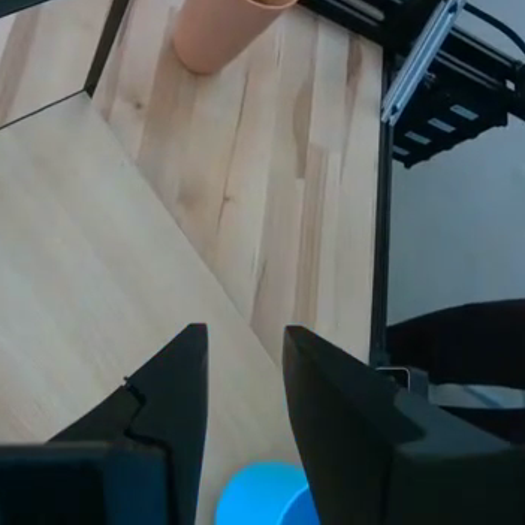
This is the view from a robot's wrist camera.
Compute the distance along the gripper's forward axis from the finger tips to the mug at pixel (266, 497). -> Something like 141 mm.
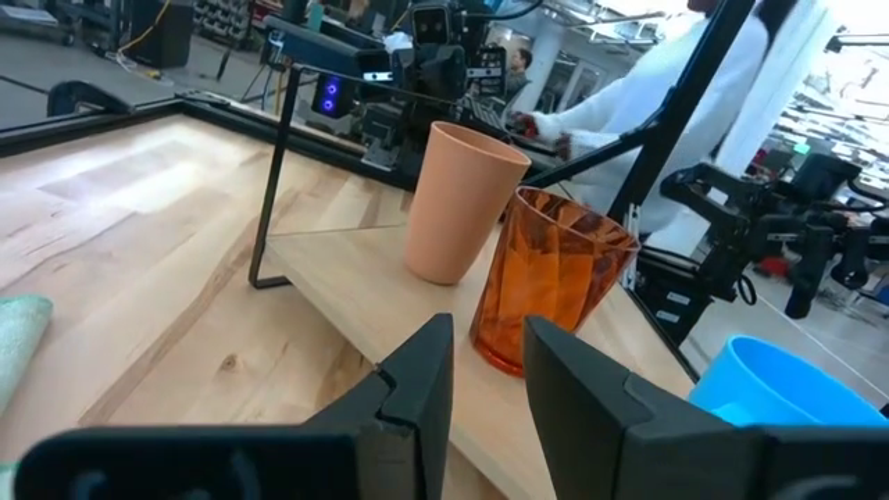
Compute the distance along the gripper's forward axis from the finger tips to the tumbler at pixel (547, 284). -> Something like 179 mm.
